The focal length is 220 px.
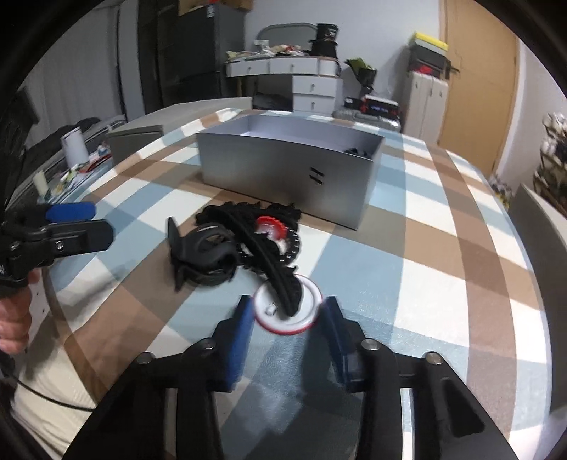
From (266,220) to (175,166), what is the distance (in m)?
0.229

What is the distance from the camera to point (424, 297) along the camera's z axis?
13.2 centimetres

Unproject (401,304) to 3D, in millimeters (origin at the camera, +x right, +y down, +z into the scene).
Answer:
(75, 39, 129)

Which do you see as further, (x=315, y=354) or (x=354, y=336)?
(x=315, y=354)

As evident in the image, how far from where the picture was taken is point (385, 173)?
27.1cm

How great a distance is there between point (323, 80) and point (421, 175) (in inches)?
59.44

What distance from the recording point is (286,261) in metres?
0.147

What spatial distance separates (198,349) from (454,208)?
299mm

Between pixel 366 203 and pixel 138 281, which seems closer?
pixel 138 281

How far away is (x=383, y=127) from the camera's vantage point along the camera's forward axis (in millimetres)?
1175

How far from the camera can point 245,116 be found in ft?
0.820

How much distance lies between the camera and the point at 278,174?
0.183 m

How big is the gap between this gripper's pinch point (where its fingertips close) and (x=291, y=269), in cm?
2.3

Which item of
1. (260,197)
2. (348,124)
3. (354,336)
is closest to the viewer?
(354,336)

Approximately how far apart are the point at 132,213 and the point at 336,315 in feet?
0.781

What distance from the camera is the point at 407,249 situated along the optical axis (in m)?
0.166

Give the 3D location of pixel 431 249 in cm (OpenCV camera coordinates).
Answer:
(12.7, 0.3, 16.7)

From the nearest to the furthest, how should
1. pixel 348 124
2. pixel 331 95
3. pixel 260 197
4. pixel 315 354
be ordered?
pixel 315 354 < pixel 260 197 < pixel 348 124 < pixel 331 95

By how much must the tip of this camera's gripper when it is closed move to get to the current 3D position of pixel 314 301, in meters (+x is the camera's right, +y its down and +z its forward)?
(0.014, -0.002, 0.000)

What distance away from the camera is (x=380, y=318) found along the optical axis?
123 mm

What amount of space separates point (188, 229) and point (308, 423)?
175 millimetres

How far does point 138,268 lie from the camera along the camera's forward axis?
0.146m

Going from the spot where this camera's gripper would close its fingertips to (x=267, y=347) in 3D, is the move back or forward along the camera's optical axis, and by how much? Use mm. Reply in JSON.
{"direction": "back", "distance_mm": 18}

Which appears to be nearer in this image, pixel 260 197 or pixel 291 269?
pixel 291 269

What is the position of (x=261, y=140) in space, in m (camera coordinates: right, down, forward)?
(-0.024, -0.088, 0.168)

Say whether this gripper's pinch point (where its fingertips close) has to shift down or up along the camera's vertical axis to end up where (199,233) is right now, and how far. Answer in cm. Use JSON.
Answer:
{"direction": "up", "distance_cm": 4.5}
